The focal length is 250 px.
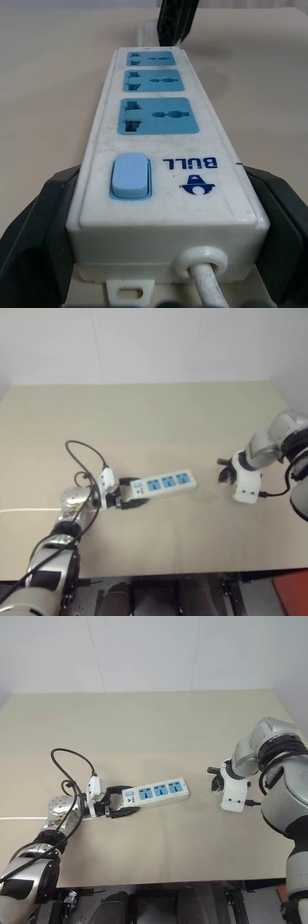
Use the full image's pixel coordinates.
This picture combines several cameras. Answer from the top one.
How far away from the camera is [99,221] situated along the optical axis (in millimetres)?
65

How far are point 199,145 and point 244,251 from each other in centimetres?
3.8

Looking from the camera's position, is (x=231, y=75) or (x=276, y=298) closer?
(x=276, y=298)

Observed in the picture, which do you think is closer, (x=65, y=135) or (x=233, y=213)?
(x=233, y=213)

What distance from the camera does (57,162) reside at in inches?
5.24

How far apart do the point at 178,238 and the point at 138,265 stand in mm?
18

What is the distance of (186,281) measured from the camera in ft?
0.282

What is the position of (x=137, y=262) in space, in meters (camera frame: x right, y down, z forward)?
(-0.005, 0.033, 0.076)

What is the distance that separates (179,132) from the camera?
101 mm

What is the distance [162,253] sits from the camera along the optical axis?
73 mm

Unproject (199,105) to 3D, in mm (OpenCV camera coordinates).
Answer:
(21, -23, 121)

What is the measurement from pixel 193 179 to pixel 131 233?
0.026 metres

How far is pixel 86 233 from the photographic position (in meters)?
0.066

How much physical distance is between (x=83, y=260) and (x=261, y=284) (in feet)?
0.199

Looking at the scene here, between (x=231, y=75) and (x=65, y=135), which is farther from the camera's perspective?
(x=231, y=75)

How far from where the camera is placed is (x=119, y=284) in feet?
0.273

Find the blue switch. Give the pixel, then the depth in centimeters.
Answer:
(130, 177), 7.5 centimeters

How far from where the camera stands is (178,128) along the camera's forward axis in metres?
0.104
